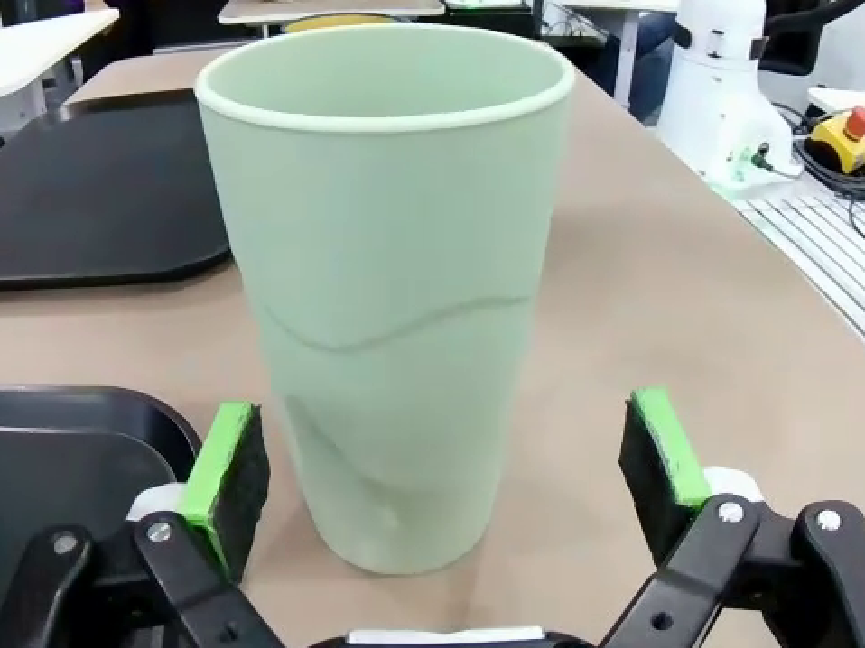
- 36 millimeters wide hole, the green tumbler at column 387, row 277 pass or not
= No.
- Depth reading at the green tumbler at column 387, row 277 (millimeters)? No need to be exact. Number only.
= 125
